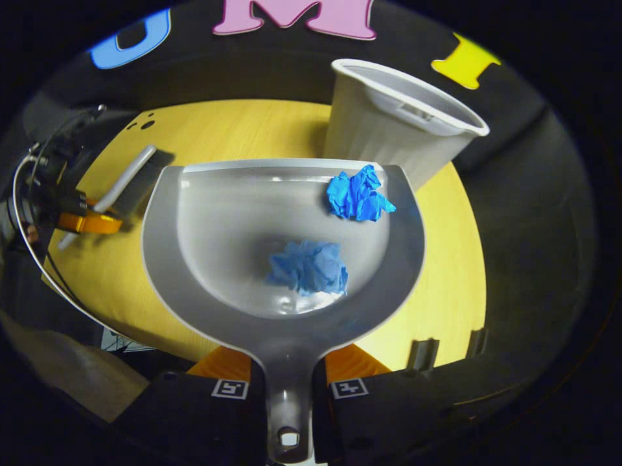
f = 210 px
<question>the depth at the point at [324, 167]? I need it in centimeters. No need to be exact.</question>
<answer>Estimated at 17 centimetres.</answer>
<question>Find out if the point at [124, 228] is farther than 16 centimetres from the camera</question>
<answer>yes</answer>
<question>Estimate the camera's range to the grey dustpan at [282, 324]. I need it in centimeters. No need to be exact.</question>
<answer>The camera is 13 centimetres from the grey dustpan at [282, 324].</answer>
